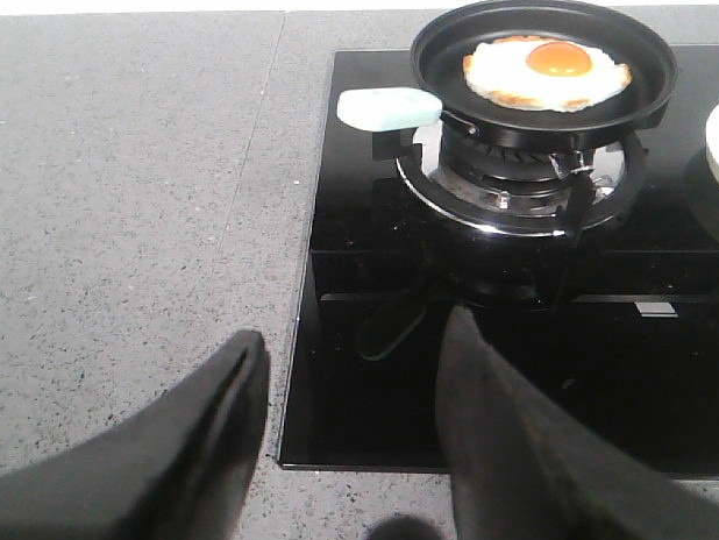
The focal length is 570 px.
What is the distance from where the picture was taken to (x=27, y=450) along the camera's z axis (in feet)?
0.965

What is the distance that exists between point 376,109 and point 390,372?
13.9 centimetres

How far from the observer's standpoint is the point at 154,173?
44.2 cm

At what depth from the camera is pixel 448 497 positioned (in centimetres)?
26.9

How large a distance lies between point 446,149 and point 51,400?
0.292m

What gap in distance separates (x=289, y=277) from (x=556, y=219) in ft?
0.577

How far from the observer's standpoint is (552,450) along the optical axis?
0.075m

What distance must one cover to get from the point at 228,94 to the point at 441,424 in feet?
1.481

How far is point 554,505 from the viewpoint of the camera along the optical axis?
7.2 cm

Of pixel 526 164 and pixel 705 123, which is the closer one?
pixel 526 164

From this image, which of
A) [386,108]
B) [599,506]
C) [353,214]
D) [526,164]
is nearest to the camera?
[599,506]

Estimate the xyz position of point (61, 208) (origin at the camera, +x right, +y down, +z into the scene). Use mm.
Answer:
(-217, -45, 418)

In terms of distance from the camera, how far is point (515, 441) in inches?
3.35

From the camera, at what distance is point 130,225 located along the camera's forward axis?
403 millimetres

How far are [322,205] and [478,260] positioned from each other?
11.8 centimetres

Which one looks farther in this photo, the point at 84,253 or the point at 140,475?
the point at 84,253

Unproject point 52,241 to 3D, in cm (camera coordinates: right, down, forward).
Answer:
(-21.0, -2.0, 39.6)

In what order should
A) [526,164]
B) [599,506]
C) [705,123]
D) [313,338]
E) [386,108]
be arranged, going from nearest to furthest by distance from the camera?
[599,506]
[386,108]
[313,338]
[526,164]
[705,123]

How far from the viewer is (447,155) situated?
407 millimetres

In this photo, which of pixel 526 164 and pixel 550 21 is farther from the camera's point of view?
pixel 550 21

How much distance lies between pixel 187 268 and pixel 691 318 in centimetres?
30.4

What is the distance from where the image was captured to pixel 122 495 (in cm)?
6.2

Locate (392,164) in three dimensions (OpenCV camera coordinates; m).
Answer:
(0.025, -0.081, 0.433)
